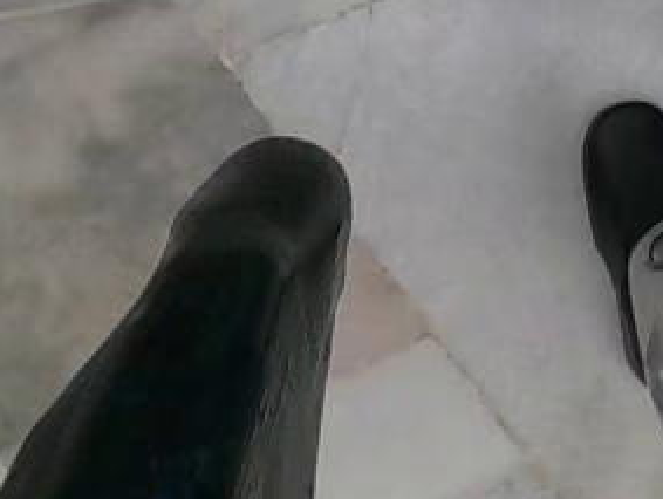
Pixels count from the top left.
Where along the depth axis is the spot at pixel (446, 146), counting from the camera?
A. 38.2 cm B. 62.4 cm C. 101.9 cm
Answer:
B
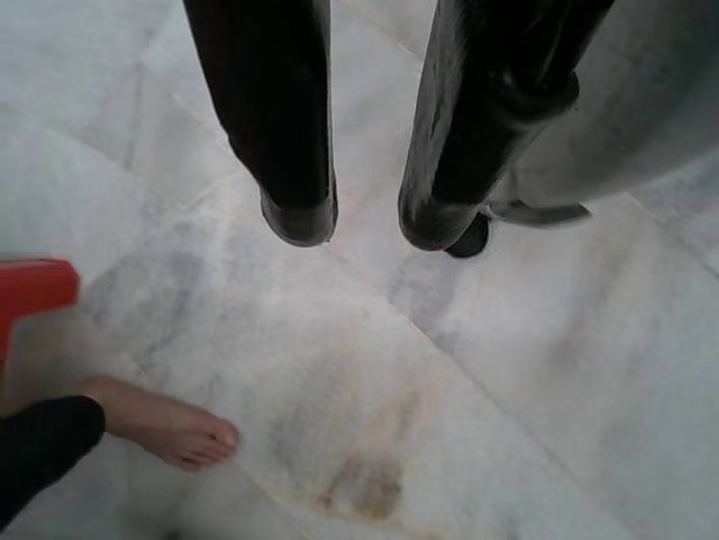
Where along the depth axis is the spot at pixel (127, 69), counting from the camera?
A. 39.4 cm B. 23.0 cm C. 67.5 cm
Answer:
C
